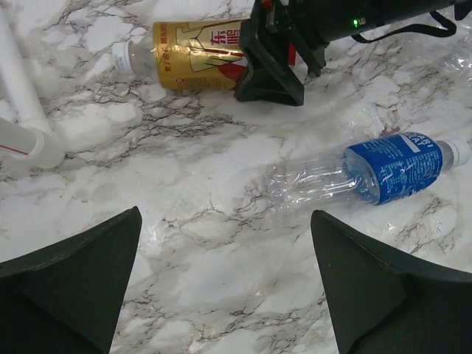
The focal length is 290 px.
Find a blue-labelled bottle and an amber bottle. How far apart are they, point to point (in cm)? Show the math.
Blue-labelled bottle: pixel (391, 169), depth ≈ 26.2 cm
Amber bottle: pixel (195, 55), depth ≈ 27.2 cm
Difference in the image plane ≈ 21.0 cm
Depth difference = 27.2 - 26.2 = 1.0 cm
Distance = √(difference in the image plane² + depth difference²) = √(21.0² + 1.0²) = 21.0 cm
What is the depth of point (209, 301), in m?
0.296
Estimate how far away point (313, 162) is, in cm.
32.4
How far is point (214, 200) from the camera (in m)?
0.313
